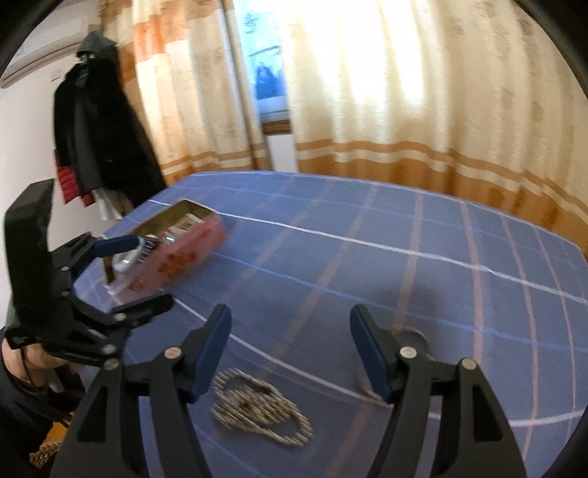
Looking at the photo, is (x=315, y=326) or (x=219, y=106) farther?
(x=219, y=106)

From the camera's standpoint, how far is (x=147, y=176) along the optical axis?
1002 mm

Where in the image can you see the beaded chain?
(257,408)

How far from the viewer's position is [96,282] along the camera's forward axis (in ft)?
1.004

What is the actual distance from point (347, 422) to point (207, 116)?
1033 millimetres

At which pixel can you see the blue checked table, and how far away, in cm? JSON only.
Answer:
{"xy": [404, 257], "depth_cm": 24.6}

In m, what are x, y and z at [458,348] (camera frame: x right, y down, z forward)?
(0.154, 0.087, 0.144)

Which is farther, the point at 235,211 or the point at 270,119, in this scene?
the point at 270,119

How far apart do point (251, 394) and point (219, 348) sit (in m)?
0.092

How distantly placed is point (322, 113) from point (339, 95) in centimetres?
13.7

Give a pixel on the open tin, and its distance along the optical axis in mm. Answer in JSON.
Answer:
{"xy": [173, 250], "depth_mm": 278}

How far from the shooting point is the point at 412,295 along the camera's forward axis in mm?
203

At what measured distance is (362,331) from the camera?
92mm

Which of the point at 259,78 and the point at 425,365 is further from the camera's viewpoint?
the point at 259,78

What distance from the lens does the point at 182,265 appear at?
0.294 m

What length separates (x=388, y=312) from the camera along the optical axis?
19.4 centimetres

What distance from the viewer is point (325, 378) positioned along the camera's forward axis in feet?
0.516

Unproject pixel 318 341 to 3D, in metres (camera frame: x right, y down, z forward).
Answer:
(0.028, 0.080, 0.185)

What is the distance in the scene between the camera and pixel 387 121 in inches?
22.09

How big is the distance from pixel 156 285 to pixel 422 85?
0.841 meters
